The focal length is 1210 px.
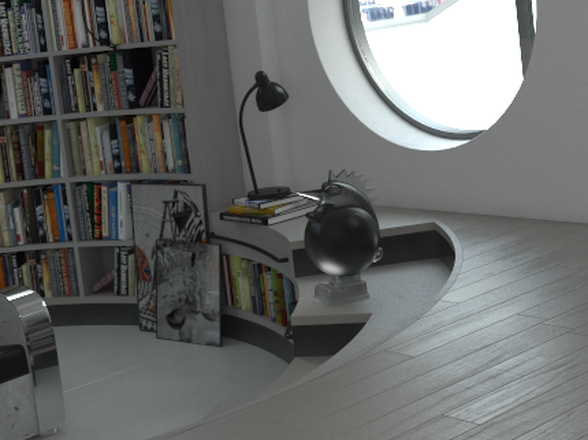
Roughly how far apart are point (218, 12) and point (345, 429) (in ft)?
12.5

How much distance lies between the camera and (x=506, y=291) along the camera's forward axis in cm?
449

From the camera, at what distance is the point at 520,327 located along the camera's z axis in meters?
4.06

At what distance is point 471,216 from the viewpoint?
5842mm

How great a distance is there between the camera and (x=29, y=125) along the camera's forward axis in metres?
7.29

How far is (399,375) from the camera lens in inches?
147

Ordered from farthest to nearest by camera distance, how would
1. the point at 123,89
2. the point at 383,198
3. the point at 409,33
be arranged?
the point at 409,33, the point at 123,89, the point at 383,198

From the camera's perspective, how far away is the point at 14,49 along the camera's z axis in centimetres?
710

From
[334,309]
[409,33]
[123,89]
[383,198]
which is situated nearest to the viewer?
[334,309]

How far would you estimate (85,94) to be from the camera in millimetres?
7059

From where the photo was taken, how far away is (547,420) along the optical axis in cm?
326

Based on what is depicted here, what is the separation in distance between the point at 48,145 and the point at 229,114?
1.18 m

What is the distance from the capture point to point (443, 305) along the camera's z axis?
174 inches

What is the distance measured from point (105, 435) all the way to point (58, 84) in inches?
95.7

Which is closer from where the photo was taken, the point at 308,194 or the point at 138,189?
the point at 308,194

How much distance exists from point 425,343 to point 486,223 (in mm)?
1769

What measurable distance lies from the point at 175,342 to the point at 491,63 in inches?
766

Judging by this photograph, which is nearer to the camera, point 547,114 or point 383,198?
point 547,114

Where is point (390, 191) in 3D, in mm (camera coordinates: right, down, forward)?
(493, -147, 6276)

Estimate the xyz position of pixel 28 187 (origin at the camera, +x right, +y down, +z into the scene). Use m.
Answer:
(-1.60, -0.19, 7.25)

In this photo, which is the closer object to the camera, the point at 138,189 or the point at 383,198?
the point at 383,198

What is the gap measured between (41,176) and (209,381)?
1.93 metres

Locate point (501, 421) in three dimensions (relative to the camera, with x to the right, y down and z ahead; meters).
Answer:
(0.54, 0.52, 3.28)
